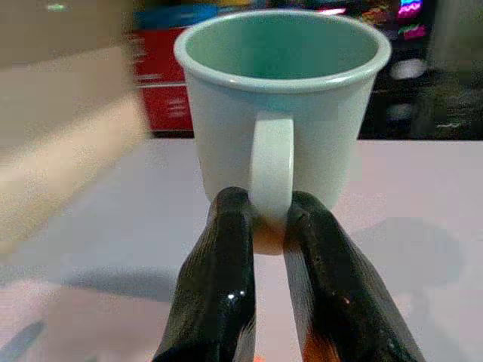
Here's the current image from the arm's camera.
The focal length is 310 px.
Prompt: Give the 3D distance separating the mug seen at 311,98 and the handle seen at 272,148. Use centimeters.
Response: 2.0 cm

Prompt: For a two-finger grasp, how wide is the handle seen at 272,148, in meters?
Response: 0.011 m

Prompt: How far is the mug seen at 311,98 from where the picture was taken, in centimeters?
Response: 9.0 cm

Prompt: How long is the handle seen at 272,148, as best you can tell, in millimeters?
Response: 33 mm

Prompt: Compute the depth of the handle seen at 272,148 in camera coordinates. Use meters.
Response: 0.084 m

